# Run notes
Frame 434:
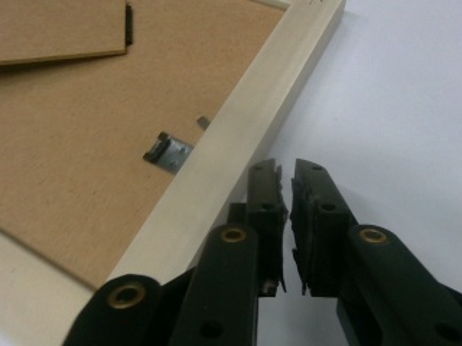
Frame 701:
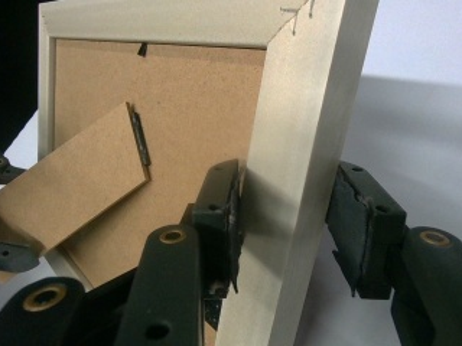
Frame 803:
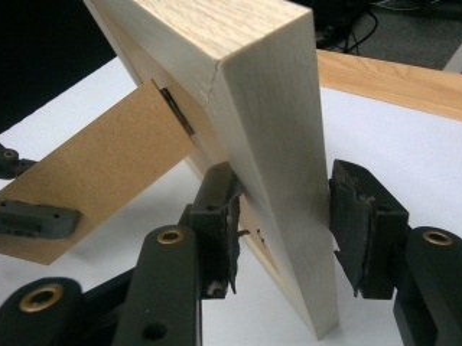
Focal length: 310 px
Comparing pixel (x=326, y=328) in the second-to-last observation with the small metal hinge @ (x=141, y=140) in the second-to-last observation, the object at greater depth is the small metal hinge @ (x=141, y=140) in the second-to-last observation.
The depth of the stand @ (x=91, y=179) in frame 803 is 203 millimeters.
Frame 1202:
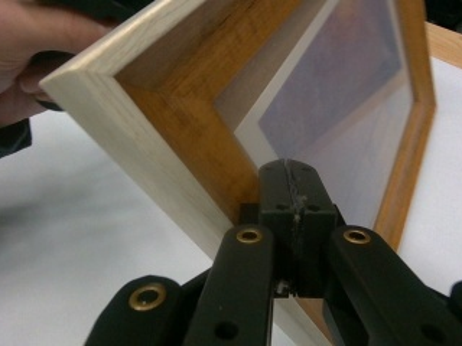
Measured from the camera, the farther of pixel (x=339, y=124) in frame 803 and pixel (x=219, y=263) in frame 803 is pixel (x=339, y=124) in frame 803.
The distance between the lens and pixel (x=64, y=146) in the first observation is 140 millimeters.
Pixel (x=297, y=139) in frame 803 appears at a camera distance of 71 millimeters.
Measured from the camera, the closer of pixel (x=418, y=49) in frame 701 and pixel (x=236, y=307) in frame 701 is pixel (x=236, y=307) in frame 701.
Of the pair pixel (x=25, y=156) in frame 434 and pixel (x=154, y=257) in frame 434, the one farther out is pixel (x=25, y=156) in frame 434.
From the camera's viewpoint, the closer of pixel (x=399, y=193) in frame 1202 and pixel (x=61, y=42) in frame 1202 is pixel (x=61, y=42) in frame 1202.
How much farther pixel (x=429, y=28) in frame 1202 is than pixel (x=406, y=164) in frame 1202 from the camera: 161 millimeters.
